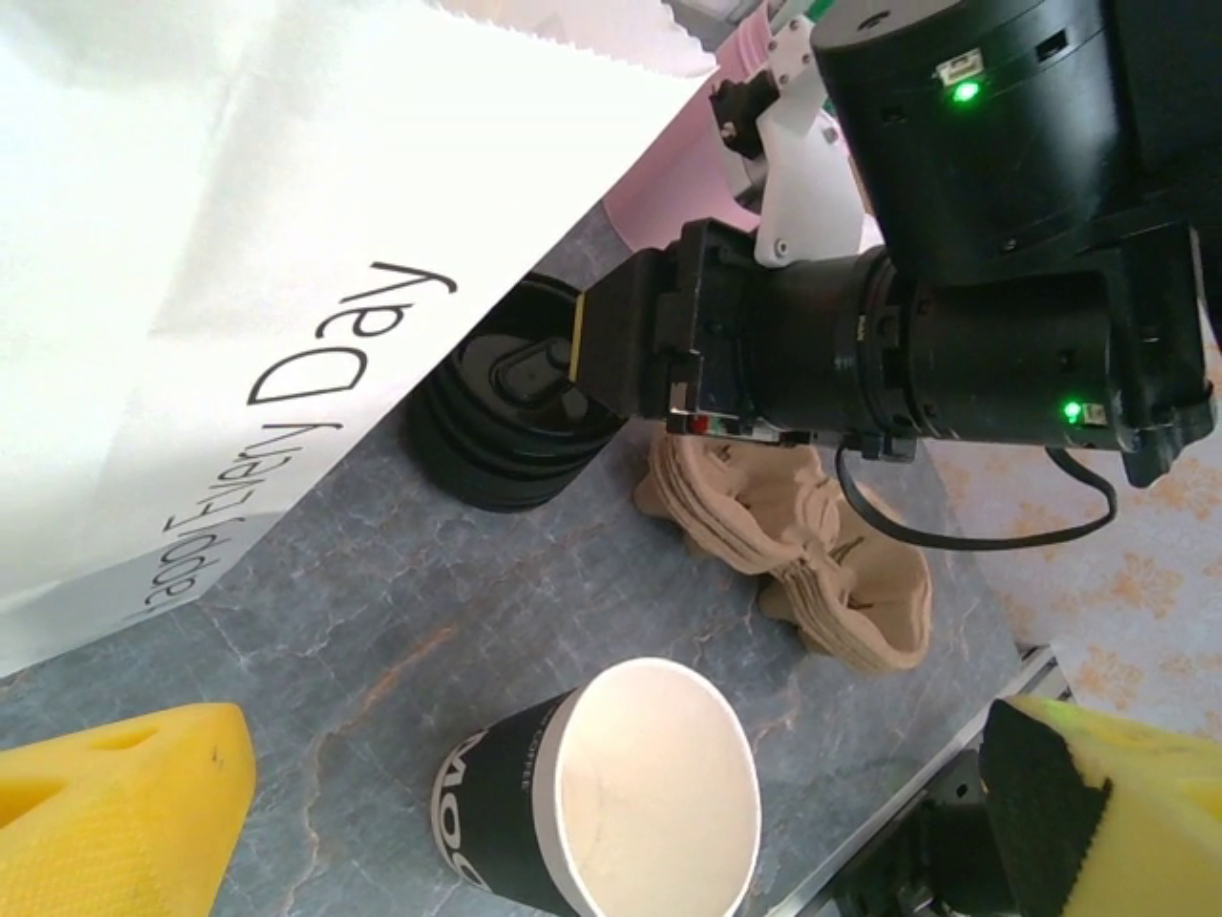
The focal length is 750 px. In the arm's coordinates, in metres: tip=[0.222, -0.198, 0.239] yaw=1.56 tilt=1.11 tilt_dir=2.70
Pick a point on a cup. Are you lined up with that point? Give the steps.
Cup: pixel (608, 801)
Going straight down, the gripper lands at: (179, 820)
Offset right in the picture ~ 0.153 m
Offset up in the picture ~ 0.012 m
Picture right, in the arm's axes = (cos(yaw), sin(yaw)) = (cos(1.56), sin(1.56)) = (0.011, 1.000)
Picture up, in the arm's axes = (-sin(yaw), cos(yaw)) = (-1.000, 0.011)
Move = offset right * picture right + offset up * picture up = 0.153 * (0.011, 1.000) + 0.012 * (-1.000, 0.011) = (-0.010, 0.153) m
Target = tip + move = (0.222, -0.198) + (-0.010, 0.153) = (0.212, -0.045) m
Length of the move = sqrt((-0.010)**2 + 0.153**2) = 0.153 m
Lined up (within 0.02 m)? 0.153 >= 0.02, so no
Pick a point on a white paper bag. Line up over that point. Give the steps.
White paper bag: pixel (270, 201)
Going straight down, the gripper lands at: (179, 820)
Offset right in the picture ~ -0.055 m (as if seen from straight overhead; perspective puts the point's pixel right of the landing spot)
Offset up in the picture ~ 0.045 m
Picture right, in the arm's axes = (cos(yaw), sin(yaw)) = (cos(1.56), sin(1.56)) = (0.011, 1.000)
Picture up, in the arm's axes = (-sin(yaw), cos(yaw)) = (-1.000, 0.011)
Move = offset right * picture right + offset up * picture up = -0.055 * (0.011, 1.000) + 0.045 * (-1.000, 0.011) = (-0.046, -0.055) m
Target = tip + move = (0.222, -0.198) + (-0.046, -0.055) = (0.176, -0.253) m
Length of the move = sqrt((-0.046)**2 + (-0.055)**2) = 0.072 m
Lined up to begin with (within 0.02 m)? 0.072 >= 0.02, so no
